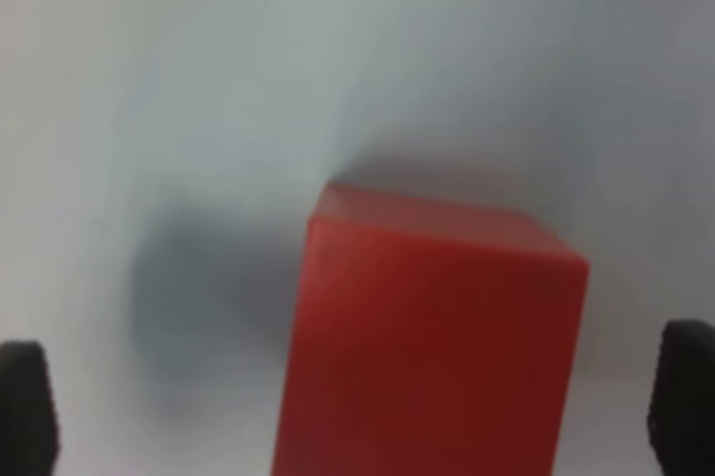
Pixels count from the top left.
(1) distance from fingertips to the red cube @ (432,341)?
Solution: 0.019m
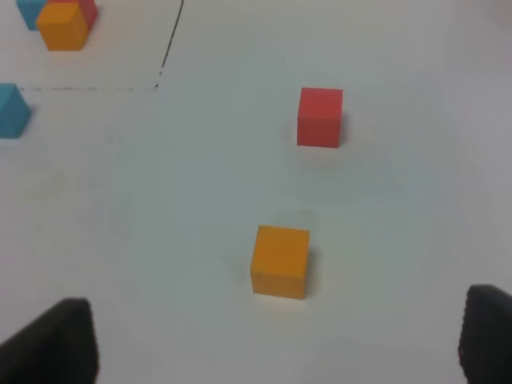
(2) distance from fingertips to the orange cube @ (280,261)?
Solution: 0.237m
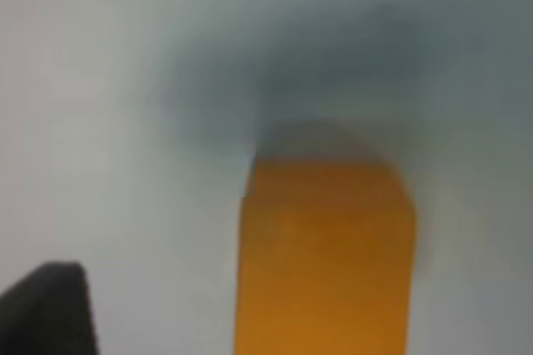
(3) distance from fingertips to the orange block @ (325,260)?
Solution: 0.050m
